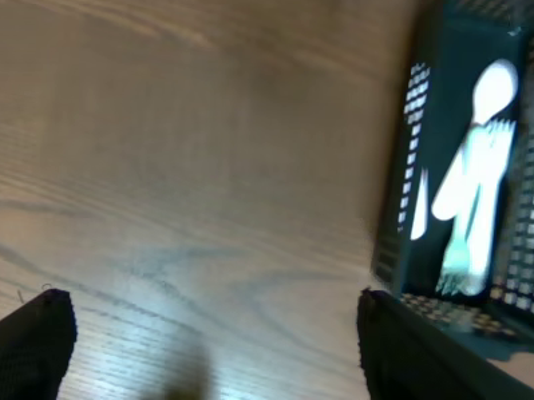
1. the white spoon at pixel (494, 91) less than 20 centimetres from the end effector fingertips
nope
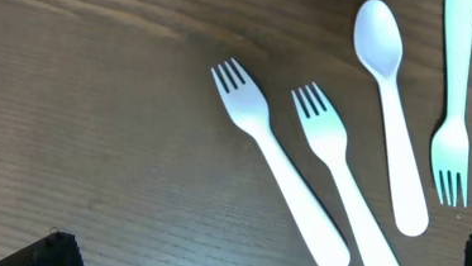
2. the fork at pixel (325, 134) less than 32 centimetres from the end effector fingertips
yep
